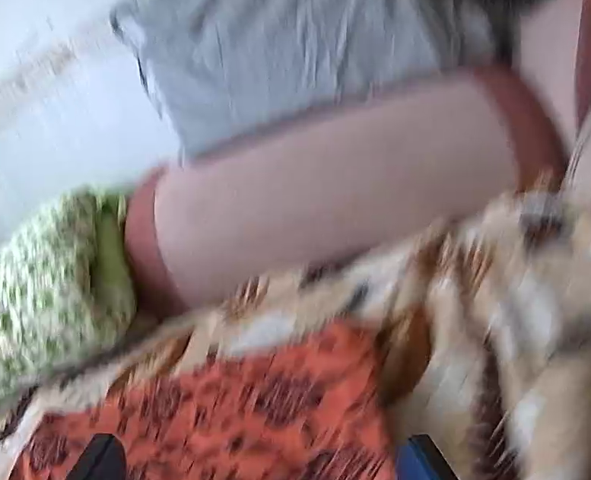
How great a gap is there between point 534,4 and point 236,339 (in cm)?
79.8

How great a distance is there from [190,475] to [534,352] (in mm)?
370

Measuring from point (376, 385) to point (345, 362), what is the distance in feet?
0.18

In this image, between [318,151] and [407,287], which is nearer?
[407,287]

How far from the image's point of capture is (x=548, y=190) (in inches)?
27.02

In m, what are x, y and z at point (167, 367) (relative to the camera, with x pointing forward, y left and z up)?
(0.653, 0.188, -0.186)

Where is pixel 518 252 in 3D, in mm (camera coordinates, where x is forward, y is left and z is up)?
(577, -299, -8)

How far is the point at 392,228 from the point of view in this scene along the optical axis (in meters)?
0.74

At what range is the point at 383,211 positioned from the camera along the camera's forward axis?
742mm

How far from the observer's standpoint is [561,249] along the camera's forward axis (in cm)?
54.5

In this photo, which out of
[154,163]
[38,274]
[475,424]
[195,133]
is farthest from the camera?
[154,163]

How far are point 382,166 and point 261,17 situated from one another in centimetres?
35.5

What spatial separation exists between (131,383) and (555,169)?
2.549ft

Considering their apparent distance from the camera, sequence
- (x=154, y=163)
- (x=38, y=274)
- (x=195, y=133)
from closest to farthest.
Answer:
(x=38, y=274) < (x=195, y=133) < (x=154, y=163)

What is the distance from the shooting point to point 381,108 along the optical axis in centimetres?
78.0

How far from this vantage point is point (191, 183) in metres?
0.83

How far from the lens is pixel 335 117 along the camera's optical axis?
801 mm

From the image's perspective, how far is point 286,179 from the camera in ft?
2.52

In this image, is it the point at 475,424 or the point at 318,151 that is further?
the point at 318,151

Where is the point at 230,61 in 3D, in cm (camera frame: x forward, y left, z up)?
(81.3, 11.3, 33.1)

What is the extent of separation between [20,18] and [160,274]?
726 millimetres

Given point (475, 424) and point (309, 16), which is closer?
point (475, 424)

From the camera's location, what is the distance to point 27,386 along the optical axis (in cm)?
70.1
